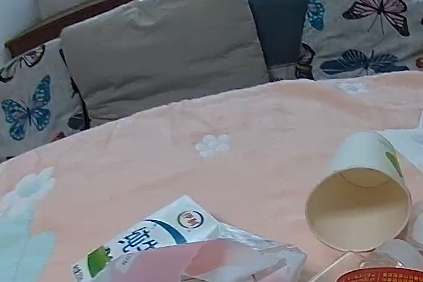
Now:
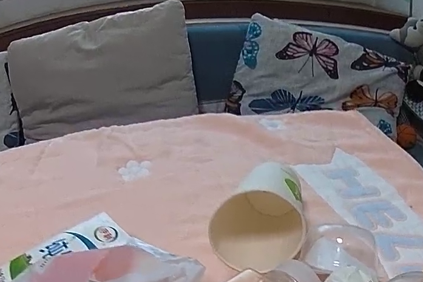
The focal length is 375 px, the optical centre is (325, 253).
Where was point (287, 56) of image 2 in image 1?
[354, 15]
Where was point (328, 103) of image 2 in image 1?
[401, 60]
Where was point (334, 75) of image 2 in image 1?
[404, 32]
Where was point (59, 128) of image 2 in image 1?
[125, 105]
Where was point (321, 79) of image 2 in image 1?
[392, 37]
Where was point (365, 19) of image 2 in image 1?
out of view
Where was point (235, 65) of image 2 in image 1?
[302, 28]
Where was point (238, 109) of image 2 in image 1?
[310, 71]
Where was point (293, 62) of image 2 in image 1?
[361, 21]
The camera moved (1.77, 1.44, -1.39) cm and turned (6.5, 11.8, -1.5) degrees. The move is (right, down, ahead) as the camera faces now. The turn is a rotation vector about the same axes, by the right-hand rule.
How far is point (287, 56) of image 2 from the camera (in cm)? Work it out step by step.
In image 1: (354, 15)
Lens distortion: too large to triangulate
Depth: about 105.7 cm
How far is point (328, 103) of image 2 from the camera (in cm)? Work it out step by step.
In image 1: (401, 60)
Lens distortion: too large to triangulate
Depth: about 112.9 cm
